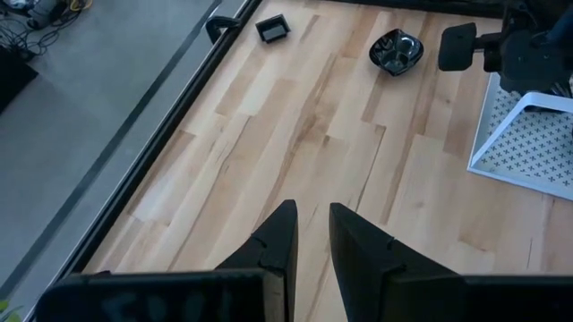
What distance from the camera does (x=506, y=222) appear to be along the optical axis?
36.9 cm

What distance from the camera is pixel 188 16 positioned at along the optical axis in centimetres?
218.8

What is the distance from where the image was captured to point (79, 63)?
217.8 cm

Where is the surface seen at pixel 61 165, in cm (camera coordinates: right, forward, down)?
(-138.2, 174.1, 1.4)

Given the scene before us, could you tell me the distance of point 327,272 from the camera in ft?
1.261

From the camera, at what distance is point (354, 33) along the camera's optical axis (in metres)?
0.568

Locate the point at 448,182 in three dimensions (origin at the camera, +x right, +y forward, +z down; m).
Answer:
(0.226, 0.406, 0.026)

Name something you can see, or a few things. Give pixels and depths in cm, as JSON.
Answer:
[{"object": "wavy plate", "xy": [397, 51], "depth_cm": 49.8}, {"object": "small square plate", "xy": [272, 29], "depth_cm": 60.3}]

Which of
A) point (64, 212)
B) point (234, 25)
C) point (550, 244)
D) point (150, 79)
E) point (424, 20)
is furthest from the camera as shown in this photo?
point (150, 79)

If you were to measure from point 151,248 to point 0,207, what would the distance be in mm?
1920

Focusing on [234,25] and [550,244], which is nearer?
[550,244]

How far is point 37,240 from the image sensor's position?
1.530 meters

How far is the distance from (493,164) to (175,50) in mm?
2121

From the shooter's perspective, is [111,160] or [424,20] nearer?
[424,20]

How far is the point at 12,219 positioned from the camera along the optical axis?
1.624m

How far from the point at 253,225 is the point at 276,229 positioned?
0.364 metres

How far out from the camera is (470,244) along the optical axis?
1.200 ft

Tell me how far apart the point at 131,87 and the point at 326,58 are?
182.9cm
